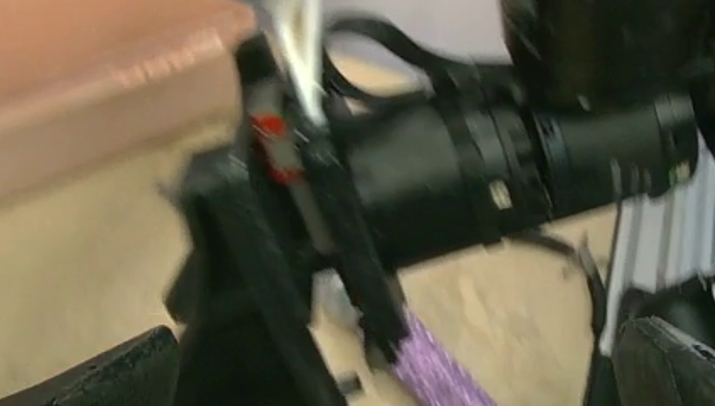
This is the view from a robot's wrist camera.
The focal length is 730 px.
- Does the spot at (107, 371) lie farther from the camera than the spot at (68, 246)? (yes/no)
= no
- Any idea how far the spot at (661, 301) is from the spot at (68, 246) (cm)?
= 43.8
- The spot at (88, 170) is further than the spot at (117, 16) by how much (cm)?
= 10.6
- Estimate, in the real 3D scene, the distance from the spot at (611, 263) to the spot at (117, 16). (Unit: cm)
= 44.0
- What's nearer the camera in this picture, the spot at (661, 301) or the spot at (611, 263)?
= spot at (661, 301)
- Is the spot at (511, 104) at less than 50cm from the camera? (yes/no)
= yes
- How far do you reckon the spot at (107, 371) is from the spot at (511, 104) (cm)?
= 14.4
